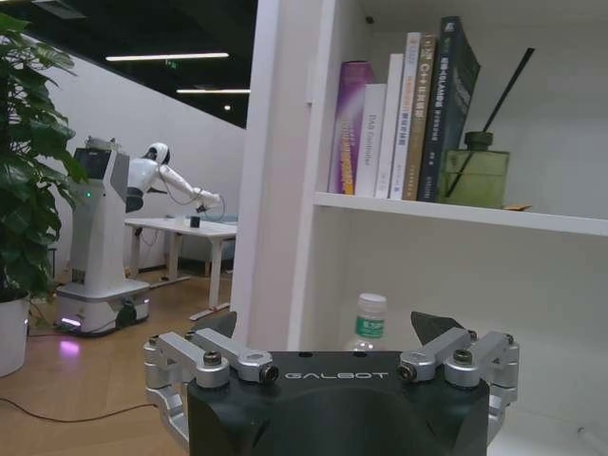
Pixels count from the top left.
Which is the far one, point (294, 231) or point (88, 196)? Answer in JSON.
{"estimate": "point (88, 196)"}
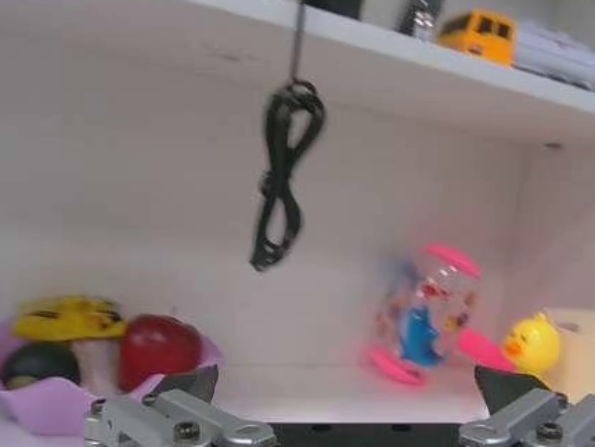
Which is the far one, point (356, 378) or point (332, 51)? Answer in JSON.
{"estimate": "point (356, 378)"}
